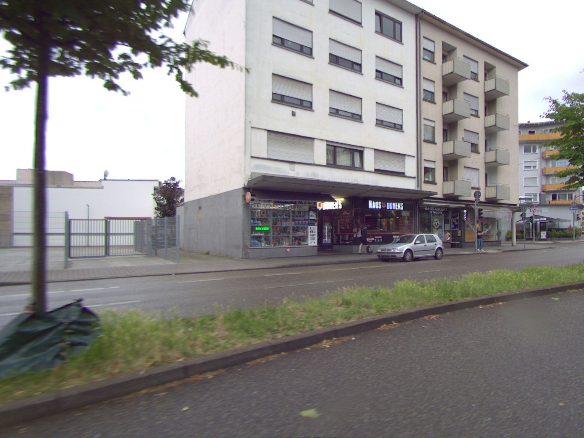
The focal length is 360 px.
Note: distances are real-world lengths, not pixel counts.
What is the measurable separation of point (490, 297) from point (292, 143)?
14601mm

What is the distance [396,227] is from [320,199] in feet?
29.3

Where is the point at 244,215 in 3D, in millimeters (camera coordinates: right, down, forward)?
(-2390, -153, 18252)

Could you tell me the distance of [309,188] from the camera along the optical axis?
780 inches

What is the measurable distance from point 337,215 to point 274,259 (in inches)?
463

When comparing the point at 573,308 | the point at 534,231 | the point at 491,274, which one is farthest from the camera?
the point at 534,231

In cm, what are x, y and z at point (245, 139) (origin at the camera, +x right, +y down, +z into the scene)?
(-228, -382, 1811)

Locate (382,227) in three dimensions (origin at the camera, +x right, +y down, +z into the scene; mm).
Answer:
(6772, 646, 26462)

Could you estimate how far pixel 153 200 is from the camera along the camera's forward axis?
4862cm

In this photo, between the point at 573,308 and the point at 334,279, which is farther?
the point at 334,279

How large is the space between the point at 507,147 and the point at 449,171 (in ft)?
27.6

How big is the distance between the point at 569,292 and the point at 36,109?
9638mm

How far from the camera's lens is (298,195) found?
19163 millimetres

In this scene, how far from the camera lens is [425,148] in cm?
2541

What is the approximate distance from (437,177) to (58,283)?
77.6 ft

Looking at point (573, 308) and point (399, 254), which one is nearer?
point (573, 308)

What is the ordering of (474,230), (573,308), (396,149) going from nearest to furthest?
(573,308)
(396,149)
(474,230)

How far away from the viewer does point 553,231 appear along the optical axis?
43.0 metres

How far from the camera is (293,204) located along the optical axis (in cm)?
2259

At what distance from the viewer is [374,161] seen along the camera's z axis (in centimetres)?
2288

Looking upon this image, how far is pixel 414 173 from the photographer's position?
24.8 meters

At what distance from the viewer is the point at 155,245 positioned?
821 inches

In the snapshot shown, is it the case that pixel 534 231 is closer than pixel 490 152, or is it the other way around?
pixel 490 152
